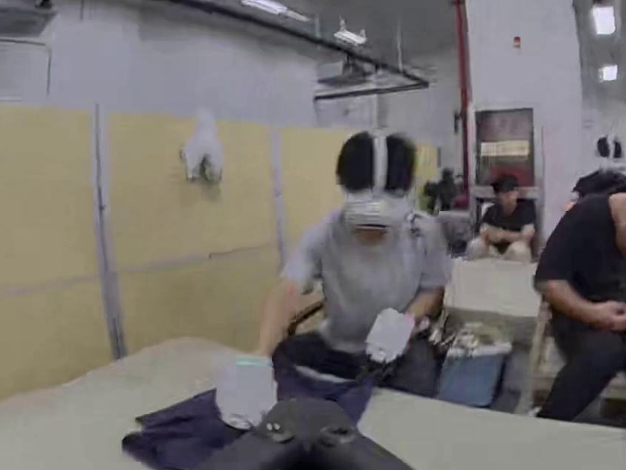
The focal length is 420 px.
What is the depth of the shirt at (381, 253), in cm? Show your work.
True span ≈ 44.6 cm
Edges: (324, 299), (430, 216)
Apparent span = √((430 - 324)² + (299 - 216)²) = 135 px
Depth = focal length × true span / apparent span = 420 × 44.6 / 135 = 138.8 cm
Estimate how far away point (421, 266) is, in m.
1.34
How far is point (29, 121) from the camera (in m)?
1.29
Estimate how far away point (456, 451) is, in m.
0.82
